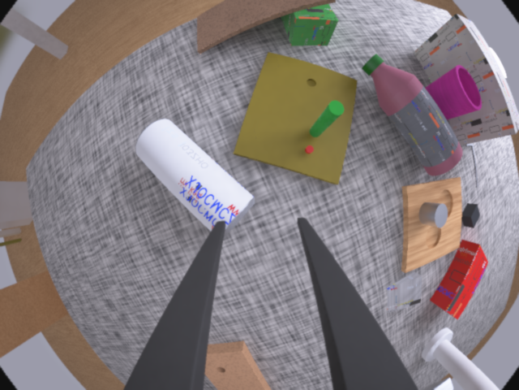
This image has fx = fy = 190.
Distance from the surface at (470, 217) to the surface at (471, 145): 140 mm
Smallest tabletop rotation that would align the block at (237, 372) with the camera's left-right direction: 73°
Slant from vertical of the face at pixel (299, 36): 0°
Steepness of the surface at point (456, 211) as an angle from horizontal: 1°
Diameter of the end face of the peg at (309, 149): 8 mm
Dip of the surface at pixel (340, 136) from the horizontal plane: 0°
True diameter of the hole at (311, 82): 12 mm
